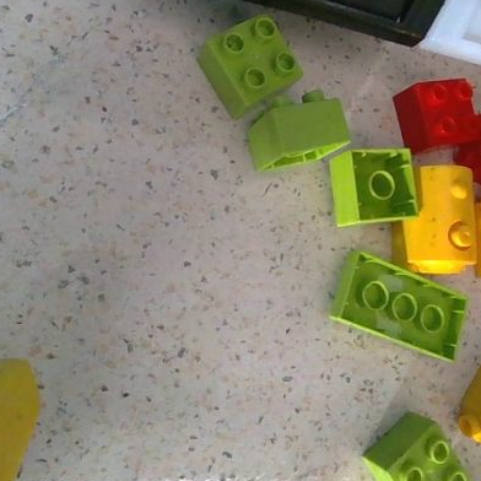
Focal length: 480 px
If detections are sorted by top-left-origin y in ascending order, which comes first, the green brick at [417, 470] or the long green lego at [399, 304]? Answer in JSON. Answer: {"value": "the long green lego"}
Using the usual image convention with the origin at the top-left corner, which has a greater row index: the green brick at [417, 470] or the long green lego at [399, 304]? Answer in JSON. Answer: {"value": "the green brick"}
